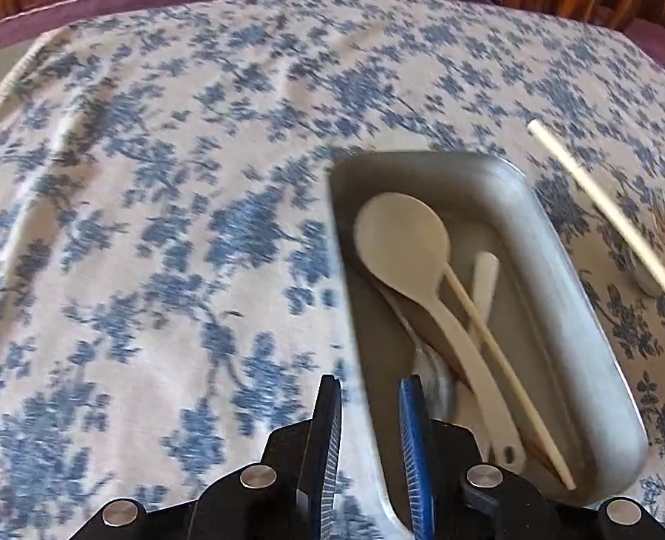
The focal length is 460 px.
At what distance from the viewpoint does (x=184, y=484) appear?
0.634 ft

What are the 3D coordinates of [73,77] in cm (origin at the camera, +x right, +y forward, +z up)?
(-29.9, 42.3, 21.6)

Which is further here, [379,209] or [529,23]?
[529,23]

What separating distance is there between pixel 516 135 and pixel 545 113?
70mm

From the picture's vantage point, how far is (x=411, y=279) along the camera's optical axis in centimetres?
25.4

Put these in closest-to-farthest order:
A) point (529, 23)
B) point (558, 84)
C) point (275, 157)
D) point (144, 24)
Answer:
point (275, 157) < point (558, 84) < point (144, 24) < point (529, 23)

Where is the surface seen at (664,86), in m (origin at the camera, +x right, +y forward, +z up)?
(0.502, 0.518, 0.288)

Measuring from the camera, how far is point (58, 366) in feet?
0.741

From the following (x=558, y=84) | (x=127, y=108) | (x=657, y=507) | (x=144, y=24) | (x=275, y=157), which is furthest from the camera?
(x=144, y=24)

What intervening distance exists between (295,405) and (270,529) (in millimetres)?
152

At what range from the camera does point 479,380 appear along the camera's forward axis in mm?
209

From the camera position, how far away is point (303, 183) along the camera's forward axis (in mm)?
321

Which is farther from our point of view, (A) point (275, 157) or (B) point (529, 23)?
(B) point (529, 23)

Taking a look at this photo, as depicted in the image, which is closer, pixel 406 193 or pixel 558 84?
pixel 406 193

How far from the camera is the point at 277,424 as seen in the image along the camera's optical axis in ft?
0.706

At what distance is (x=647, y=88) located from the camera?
49.9cm

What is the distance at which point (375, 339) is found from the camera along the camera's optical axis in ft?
0.808

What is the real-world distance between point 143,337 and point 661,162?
0.498 metres

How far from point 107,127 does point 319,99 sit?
0.645 ft

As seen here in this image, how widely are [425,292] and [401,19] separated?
1.458ft

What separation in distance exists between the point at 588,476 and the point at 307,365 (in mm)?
164

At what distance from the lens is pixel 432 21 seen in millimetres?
534

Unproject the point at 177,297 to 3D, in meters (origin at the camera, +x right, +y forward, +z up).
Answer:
(-0.092, 0.258, -0.016)
